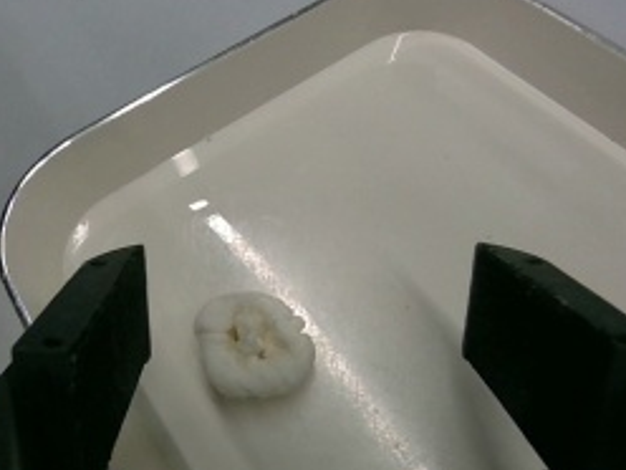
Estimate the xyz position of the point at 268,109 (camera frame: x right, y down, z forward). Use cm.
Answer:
(-1.3, -3.6, 15.8)

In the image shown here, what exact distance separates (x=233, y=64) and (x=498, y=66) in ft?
0.25

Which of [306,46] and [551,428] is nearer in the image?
[551,428]

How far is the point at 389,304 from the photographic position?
0.12m

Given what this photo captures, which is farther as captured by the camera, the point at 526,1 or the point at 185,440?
the point at 526,1

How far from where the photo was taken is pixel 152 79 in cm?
16.8

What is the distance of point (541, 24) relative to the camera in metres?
0.15

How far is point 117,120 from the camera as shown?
135 mm

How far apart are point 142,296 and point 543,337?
2.42 inches

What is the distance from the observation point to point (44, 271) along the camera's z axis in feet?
0.41

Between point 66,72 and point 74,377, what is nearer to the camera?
point 74,377

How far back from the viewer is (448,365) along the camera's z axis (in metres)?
0.12

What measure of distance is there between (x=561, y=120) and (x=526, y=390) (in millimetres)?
95

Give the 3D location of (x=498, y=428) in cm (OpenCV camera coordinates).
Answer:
(3.6, 3.8, 11.0)

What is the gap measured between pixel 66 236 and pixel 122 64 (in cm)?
6.7

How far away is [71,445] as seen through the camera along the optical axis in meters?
0.06

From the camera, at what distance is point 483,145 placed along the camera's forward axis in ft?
0.49

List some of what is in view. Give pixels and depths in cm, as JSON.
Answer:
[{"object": "tray floor", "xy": [483, 107], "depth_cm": 15.6}]
